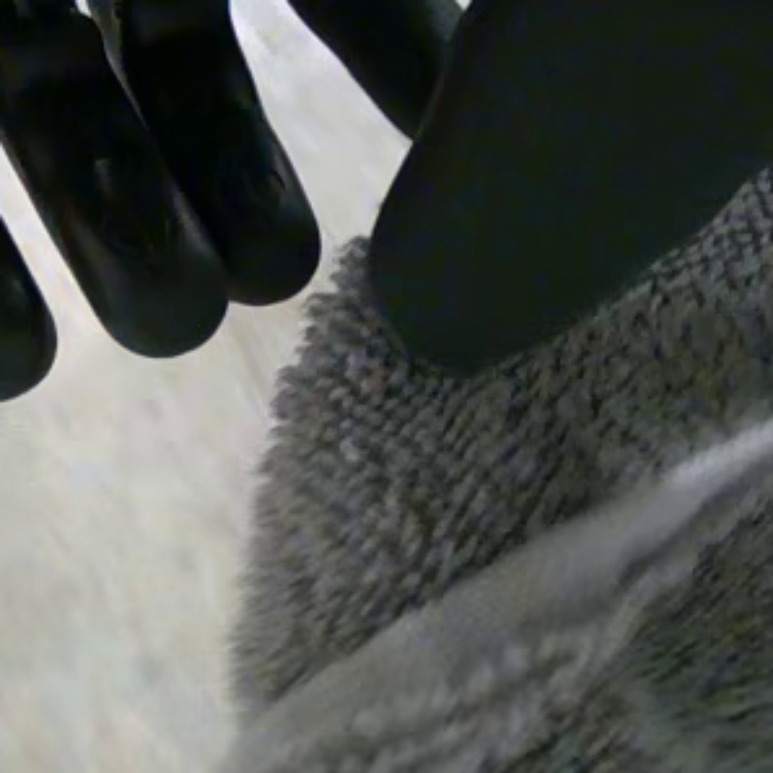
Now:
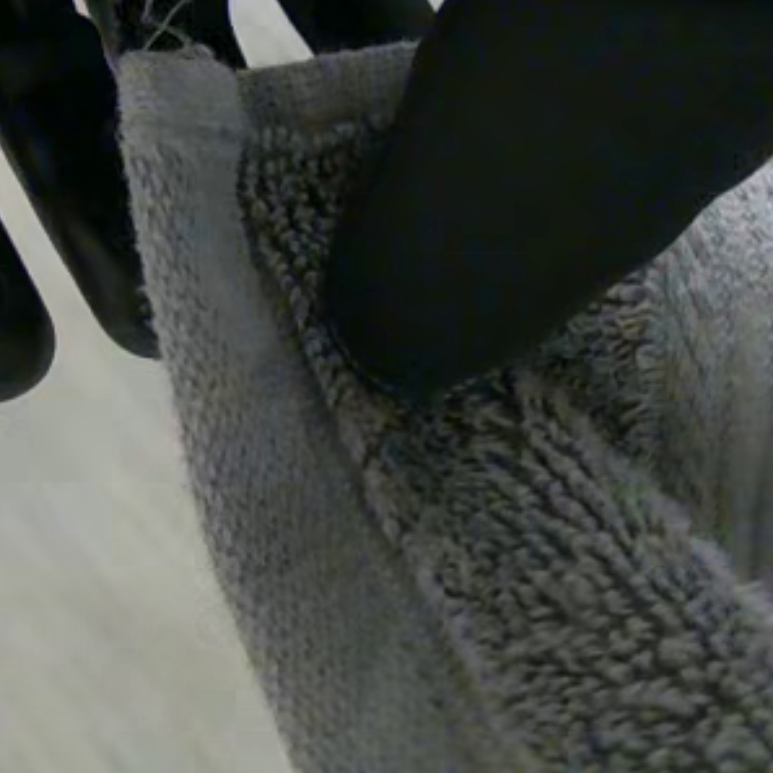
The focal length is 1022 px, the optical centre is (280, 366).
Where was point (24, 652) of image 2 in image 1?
out of view
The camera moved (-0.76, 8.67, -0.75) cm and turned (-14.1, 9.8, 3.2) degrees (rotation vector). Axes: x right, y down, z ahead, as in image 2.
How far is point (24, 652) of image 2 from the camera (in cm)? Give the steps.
Same point in image 1: out of view, so can't triangulate
Depth ≈ 51.2 cm
